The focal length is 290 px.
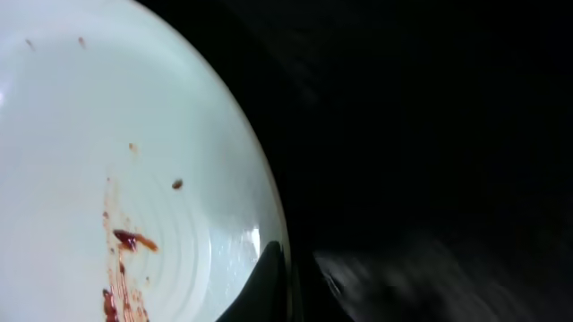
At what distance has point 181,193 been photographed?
0.106 metres

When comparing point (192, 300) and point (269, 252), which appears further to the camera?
point (192, 300)

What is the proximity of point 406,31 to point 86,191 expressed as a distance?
128mm

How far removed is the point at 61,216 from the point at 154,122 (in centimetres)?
5.9

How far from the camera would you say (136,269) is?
0.117 metres

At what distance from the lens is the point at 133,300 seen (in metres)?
0.120

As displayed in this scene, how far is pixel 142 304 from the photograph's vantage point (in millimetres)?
120

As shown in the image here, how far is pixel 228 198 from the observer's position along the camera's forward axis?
10.4 centimetres

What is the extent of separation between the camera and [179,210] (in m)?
0.108

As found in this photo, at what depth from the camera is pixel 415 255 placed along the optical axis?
96 millimetres

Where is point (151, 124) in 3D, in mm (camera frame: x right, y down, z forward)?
(-47, -13, 103)

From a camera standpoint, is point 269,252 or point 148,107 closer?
point 269,252

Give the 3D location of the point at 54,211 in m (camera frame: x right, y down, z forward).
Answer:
(-0.094, 0.021, 0.117)

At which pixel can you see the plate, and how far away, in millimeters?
(106, 153), 108 millimeters

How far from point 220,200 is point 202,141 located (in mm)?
22

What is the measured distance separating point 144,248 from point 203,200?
34 mm

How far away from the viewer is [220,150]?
0.101 m
